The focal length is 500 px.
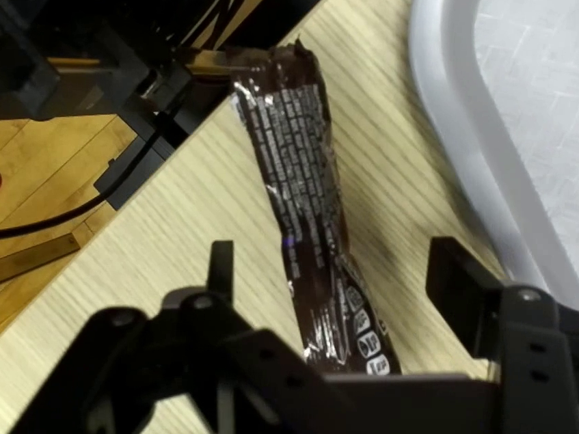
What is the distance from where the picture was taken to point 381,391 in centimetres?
9.2

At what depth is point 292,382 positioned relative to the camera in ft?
0.281

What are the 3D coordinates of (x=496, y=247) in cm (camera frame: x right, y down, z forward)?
(6.5, 0.9, 16.5)

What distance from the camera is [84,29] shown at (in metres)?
0.192

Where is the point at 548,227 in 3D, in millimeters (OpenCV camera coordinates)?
(86, 3, 175)

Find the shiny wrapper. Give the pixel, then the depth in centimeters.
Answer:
(308, 204), 15.7 centimeters

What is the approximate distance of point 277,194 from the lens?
0.157 m

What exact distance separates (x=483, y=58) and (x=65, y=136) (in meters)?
0.994

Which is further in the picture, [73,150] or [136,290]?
[73,150]

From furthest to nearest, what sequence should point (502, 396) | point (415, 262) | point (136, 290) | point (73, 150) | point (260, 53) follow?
point (73, 150) → point (136, 290) → point (415, 262) → point (260, 53) → point (502, 396)

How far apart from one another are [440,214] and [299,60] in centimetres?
7.5

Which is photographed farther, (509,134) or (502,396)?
(509,134)

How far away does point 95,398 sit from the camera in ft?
0.288

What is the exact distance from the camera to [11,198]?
105.5 centimetres

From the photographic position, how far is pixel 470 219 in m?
0.183

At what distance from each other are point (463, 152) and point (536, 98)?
3.2 cm

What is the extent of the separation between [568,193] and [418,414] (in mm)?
118

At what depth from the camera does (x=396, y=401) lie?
90 mm
